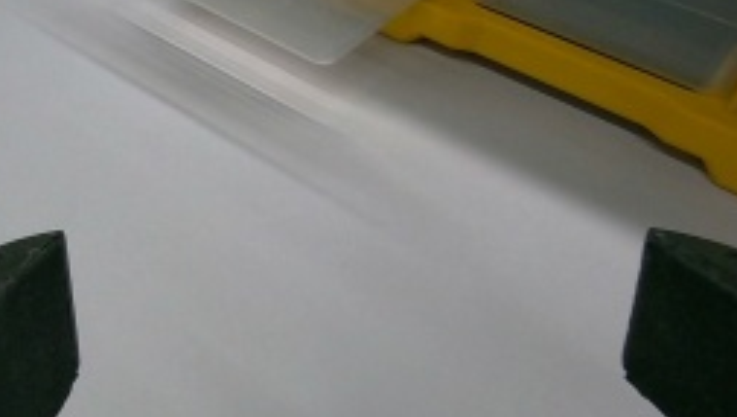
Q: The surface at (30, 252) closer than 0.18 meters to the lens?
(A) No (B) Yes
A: B
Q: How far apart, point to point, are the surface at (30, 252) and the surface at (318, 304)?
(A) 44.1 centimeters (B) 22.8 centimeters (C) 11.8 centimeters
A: C
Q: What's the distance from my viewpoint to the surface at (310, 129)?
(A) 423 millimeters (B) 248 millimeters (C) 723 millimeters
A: B
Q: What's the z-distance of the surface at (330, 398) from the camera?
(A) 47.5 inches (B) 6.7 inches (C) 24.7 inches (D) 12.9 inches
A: B
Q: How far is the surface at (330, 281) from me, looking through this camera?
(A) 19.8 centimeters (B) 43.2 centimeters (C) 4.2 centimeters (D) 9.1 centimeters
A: A
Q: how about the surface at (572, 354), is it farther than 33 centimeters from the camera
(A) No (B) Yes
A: A
